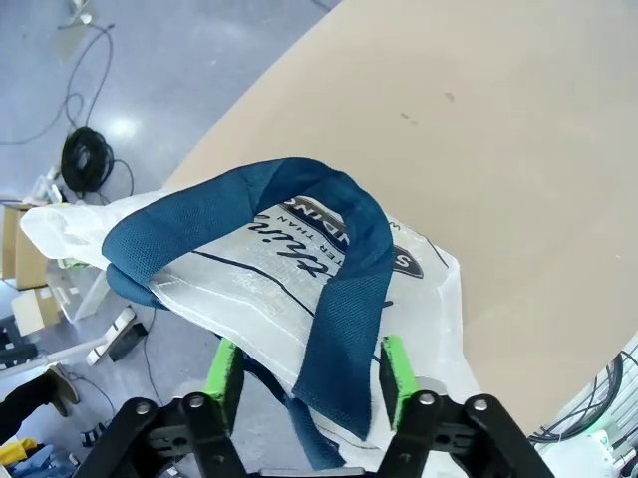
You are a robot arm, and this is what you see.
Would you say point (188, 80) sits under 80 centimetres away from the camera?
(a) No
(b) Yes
a
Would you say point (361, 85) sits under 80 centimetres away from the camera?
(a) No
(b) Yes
b
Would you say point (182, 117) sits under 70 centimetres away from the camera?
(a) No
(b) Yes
a
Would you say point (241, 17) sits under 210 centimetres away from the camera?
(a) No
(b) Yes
b
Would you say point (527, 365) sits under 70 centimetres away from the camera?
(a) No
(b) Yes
b
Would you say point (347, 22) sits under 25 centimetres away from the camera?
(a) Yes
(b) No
b
